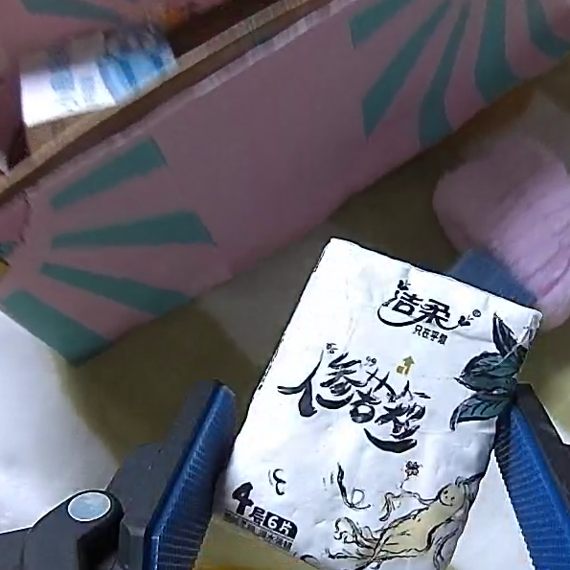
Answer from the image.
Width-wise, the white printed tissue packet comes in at 1.8 in.
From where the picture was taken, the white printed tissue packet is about 4.1 in away.
